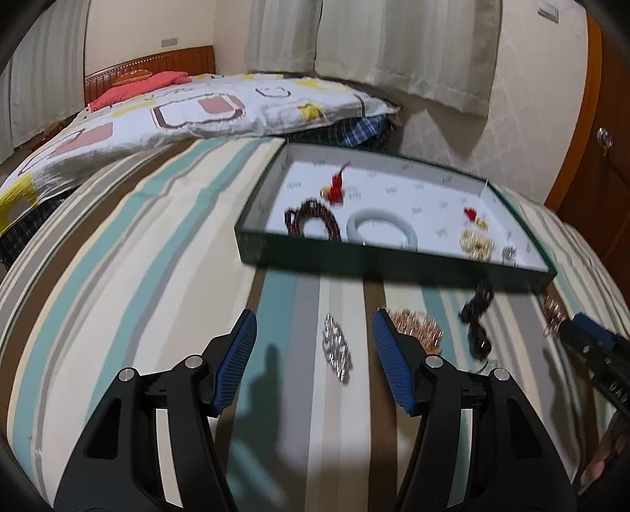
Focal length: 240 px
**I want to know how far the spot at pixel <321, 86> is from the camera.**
around 0.84 meters

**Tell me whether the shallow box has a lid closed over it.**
No, it's open.

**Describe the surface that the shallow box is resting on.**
It rests on a striped fabric cover in cream, brown, grey and blue-green.

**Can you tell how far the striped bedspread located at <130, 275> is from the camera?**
around 0.16 meters

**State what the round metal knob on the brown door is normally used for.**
Opening and closing the door.

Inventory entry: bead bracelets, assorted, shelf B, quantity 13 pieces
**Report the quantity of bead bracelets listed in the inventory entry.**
13 pieces

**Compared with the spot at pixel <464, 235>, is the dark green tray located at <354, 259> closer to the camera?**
yep

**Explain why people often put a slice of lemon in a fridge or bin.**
Its fresh scent helps to mask unpleasant smells.

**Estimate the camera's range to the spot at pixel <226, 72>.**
around 1.79 meters

